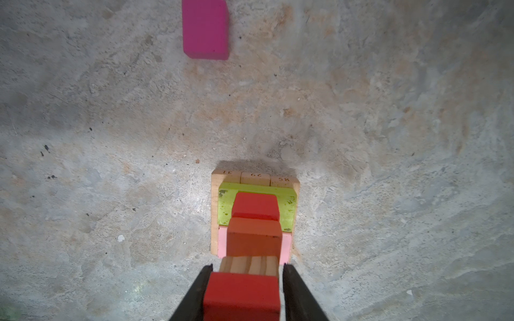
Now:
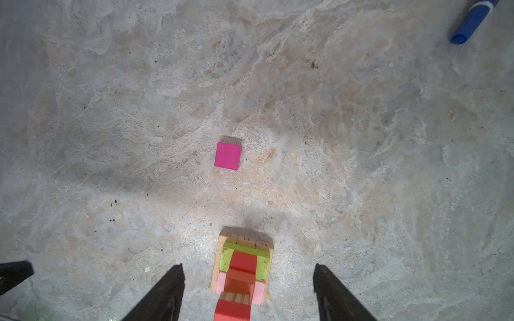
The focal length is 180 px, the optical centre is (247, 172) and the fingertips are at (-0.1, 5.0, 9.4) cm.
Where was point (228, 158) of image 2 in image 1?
[208, 35]
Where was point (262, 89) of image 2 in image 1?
out of view
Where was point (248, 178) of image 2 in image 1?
[247, 74]
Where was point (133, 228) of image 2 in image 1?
[86, 185]
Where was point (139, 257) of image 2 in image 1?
[105, 224]
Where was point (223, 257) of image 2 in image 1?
[222, 204]
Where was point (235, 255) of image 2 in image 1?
[240, 198]
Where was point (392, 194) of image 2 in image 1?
[501, 62]
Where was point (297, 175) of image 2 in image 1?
[331, 54]
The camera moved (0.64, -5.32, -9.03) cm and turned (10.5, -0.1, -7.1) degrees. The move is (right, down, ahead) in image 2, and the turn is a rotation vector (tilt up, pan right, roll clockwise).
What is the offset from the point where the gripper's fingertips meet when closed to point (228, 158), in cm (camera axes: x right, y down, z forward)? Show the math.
In image 1: (208, 35)
Lens distortion: small
Without the rotation = (208, 35) rotated by (-10.5, 0.1, 7.1) degrees = (226, 78)
Parallax in y = 78 − 158 = -80 px
Pixels from centre = 78 − 172 = -94 px
Depth = (focal length × move down − pixels from centre × move ahead) ÷ parallax = (180 × (-5.32) − (-94) × (-9.03)) ÷ (-80) = (-957.6 − 848.82) ÷ (-80) = -1806.42 ÷ (-80) = 22.6 cm
Right of the camera = (x − centre x) × depth ÷ focal length = (228 − 247) × 22.6 ÷ 180 = -2.4 cm
Down from the camera = (y − centre y) × depth ÷ focal length = (158 − 172) × 22.6 ÷ 180 = -1.8 cm
Offset = (right, down, depth) − fingertips = (-2.4, -1.8, 22.6) − (-0.1, 5.0, 9.4) = (-2.3, -6.8, 13.2) cm
Would closing now pinch that exact spot? no
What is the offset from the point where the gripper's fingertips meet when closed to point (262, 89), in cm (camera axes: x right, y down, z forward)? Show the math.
In image 1: out of view, so can't triangulate
Depth by eye ≈ 23.4 cm
Right of the camera ≈ 1.9 cm
Down from the camera ≈ -10.1 cm
Offset = (right, down, depth) − fingertips = (1.9, -10.1, 23.4) − (-0.1, 5.0, 9.4) = (2.0, -15.1, 14.0) cm
Would closing now pinch that exact spot? no
